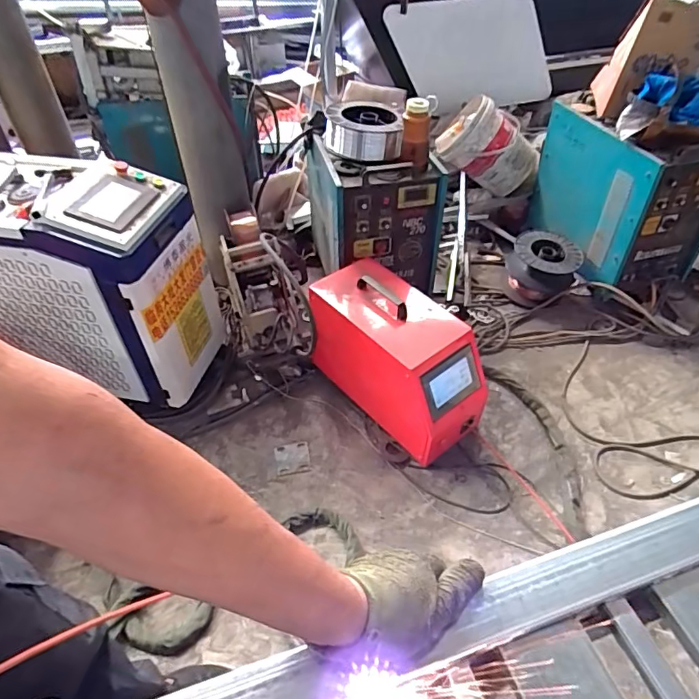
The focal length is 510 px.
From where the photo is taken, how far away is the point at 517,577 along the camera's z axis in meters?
0.48

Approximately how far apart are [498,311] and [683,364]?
2.242ft

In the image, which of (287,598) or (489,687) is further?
(489,687)

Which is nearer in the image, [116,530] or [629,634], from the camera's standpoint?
[116,530]

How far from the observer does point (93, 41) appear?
191.0cm

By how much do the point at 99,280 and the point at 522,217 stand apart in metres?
1.93

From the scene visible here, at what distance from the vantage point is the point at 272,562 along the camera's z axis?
357mm

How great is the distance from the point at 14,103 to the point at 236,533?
2.35 m

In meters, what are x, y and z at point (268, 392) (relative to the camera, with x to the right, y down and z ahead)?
(-0.280, 0.148, 1.761)

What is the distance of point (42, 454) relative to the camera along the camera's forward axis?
0.26m

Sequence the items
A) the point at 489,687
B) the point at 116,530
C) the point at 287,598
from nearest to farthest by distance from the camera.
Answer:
the point at 116,530 → the point at 287,598 → the point at 489,687

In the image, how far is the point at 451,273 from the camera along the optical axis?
2.27 m

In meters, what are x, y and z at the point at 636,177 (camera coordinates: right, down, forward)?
(0.993, -0.595, 1.760)

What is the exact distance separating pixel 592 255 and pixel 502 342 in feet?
1.68

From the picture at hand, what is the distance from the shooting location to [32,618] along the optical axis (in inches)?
26.01

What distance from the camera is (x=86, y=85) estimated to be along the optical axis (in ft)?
6.46

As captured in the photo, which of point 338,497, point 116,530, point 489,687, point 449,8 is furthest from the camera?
point 449,8

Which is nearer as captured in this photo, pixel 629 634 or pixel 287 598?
pixel 287 598

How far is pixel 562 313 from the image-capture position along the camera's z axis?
6.688ft

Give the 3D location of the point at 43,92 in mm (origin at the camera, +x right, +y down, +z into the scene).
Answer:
(-1221, -1027, 2039)

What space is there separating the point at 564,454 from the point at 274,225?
1.53m

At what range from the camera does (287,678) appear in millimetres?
421

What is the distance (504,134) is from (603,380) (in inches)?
44.68
